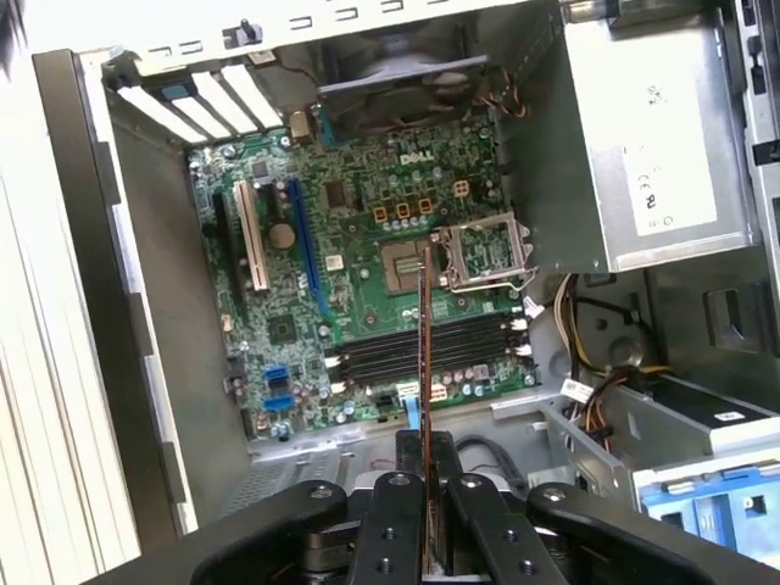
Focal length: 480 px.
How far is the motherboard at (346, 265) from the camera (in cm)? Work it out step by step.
Physical size ≈ 24.6 cm
Edges: (215, 288), (523, 236)
Apparent size = sqrt((523 - 215)^2 + (288 - 236)^2) = 312 px
Distance = focal length * physical size / apparent size = 480 * 24.6 / 312 = 37.8 cm
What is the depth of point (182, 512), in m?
0.24
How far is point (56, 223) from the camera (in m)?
0.40
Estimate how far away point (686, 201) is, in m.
0.25
